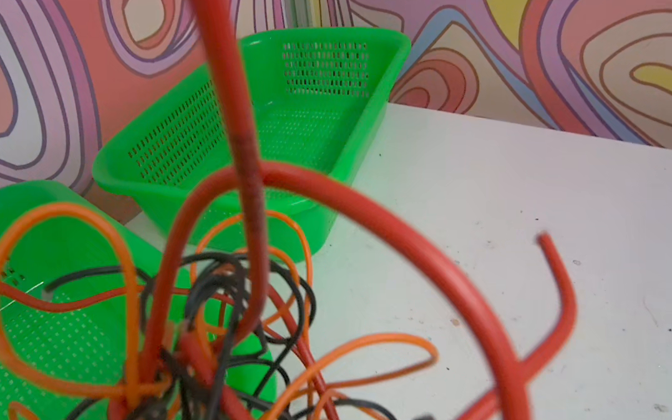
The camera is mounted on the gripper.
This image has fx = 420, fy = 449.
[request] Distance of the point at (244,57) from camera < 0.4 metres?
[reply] No
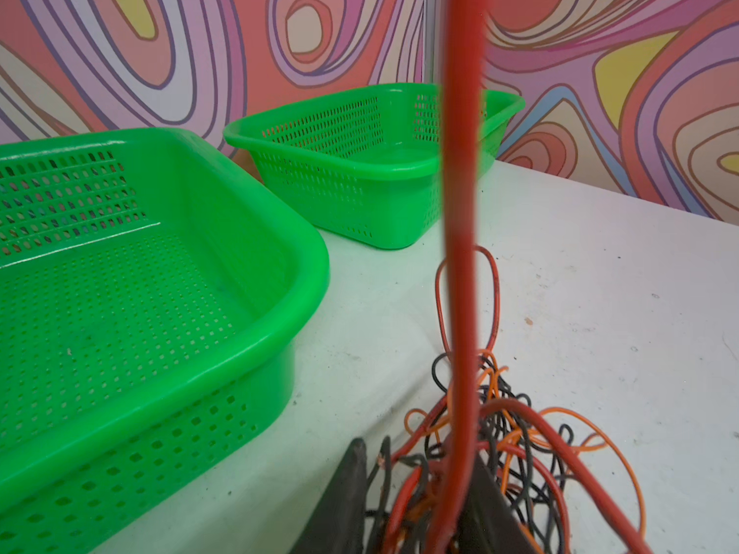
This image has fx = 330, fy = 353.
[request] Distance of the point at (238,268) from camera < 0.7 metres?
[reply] Yes
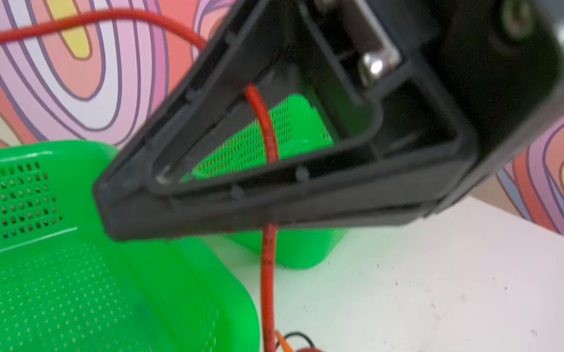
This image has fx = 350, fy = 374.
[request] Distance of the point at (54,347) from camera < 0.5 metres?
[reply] Yes
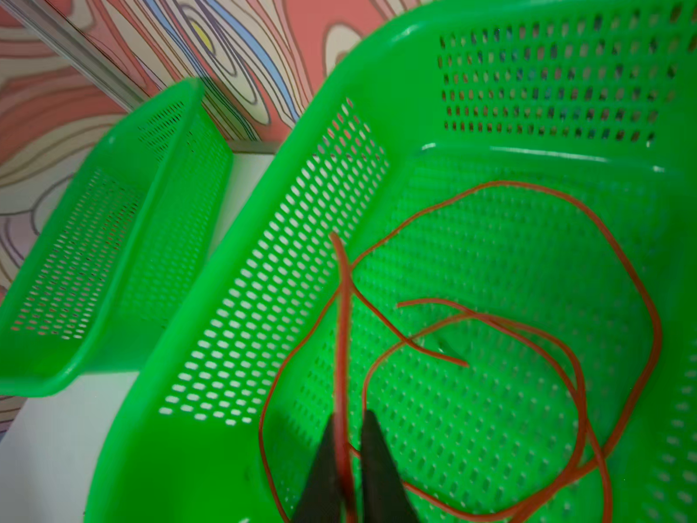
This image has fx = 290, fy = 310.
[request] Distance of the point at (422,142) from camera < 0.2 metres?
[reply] No
